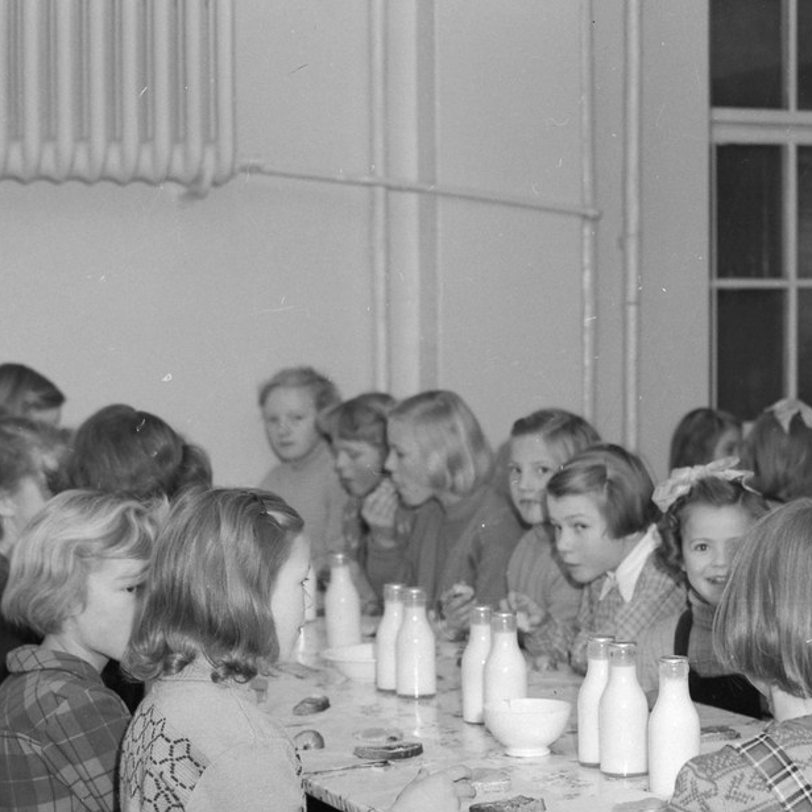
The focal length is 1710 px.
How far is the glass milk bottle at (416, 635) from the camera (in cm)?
352.1
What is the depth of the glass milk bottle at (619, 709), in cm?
279.5
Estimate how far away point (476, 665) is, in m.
3.262
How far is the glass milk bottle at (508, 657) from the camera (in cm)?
318.9
